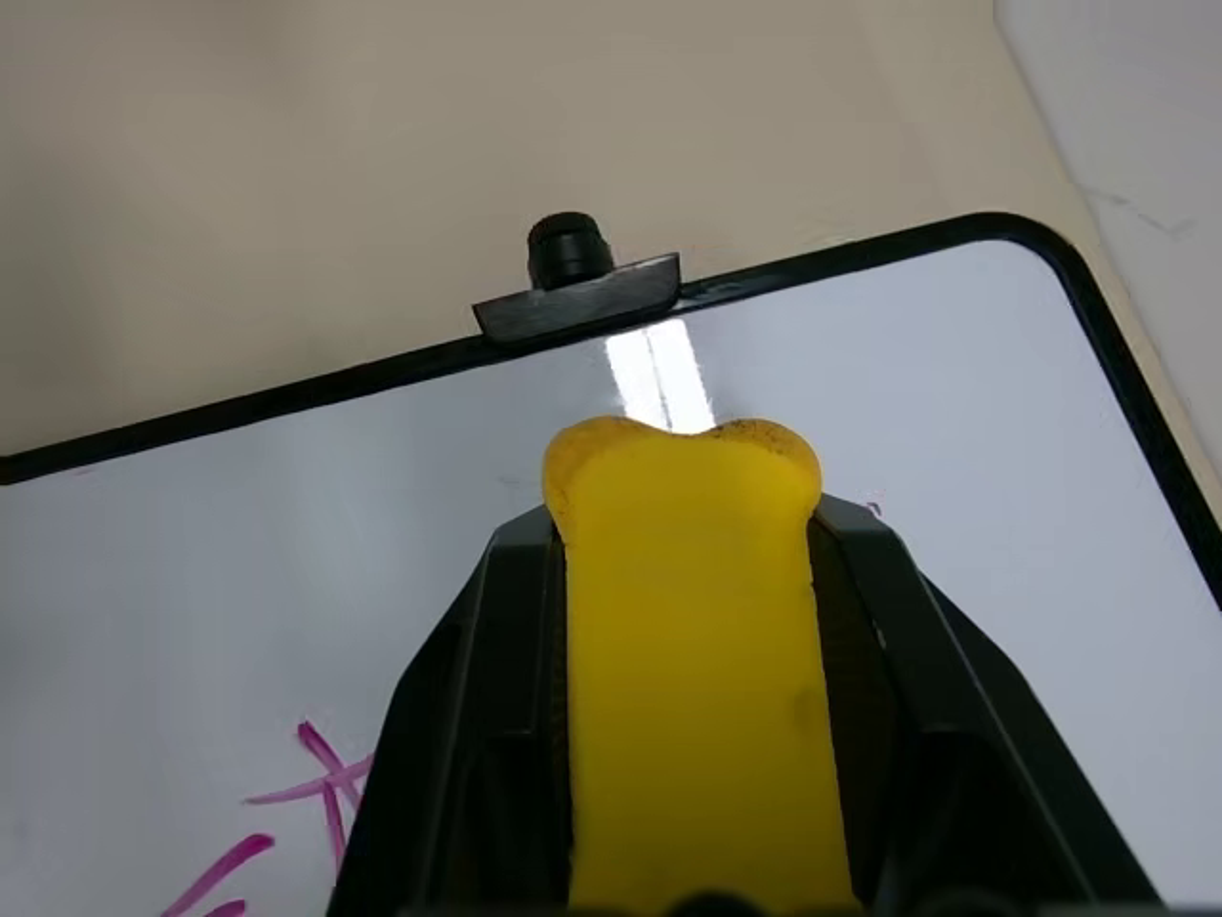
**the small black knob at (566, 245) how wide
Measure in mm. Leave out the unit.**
12

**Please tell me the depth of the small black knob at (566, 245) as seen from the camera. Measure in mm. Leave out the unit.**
113

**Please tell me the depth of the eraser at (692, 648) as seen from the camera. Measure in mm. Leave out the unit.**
74

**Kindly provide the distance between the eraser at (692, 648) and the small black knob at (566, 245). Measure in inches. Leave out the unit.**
2.6

